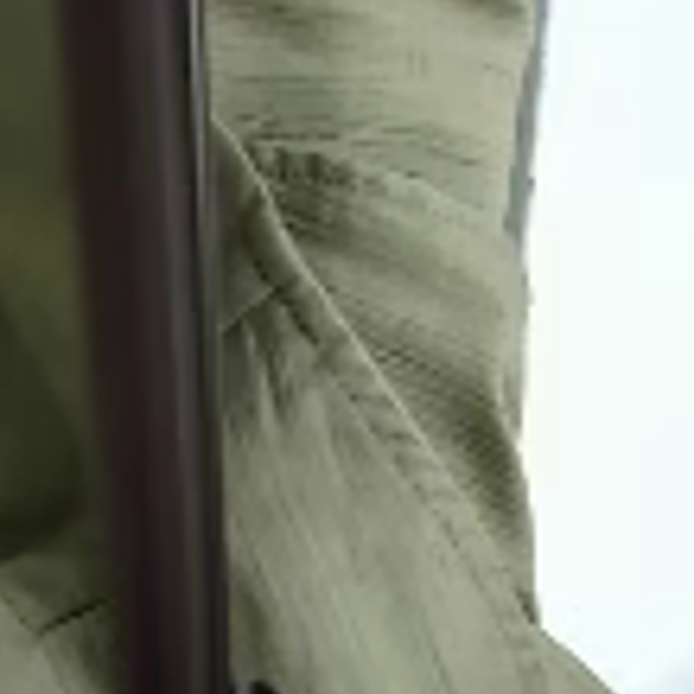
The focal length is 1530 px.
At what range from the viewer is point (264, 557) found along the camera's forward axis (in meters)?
0.244

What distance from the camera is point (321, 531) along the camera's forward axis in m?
0.250

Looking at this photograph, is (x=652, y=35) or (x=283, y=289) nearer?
(x=283, y=289)

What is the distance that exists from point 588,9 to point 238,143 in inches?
4.66

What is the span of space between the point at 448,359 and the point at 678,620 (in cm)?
9.4

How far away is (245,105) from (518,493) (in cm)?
9.7

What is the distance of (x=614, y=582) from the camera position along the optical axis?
1.139 feet

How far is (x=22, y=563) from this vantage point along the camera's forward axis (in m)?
0.254

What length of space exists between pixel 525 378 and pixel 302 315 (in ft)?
0.208

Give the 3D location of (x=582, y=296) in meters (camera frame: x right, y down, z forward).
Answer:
(0.054, -0.011, 0.363)

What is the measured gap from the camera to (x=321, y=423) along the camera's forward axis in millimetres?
260

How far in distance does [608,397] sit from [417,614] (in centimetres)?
12.4

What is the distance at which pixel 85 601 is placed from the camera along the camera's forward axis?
0.251 metres

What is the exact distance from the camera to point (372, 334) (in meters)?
0.301

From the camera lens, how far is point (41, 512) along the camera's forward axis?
0.268 m

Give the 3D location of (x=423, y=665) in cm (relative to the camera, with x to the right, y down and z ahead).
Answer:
(1.2, 5.1, 24.5)

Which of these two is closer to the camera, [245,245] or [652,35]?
[245,245]

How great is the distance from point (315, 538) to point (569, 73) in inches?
6.70

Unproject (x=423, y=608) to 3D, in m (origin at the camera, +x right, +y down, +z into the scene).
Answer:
(0.013, 0.043, 0.250)

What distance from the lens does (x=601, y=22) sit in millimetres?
386
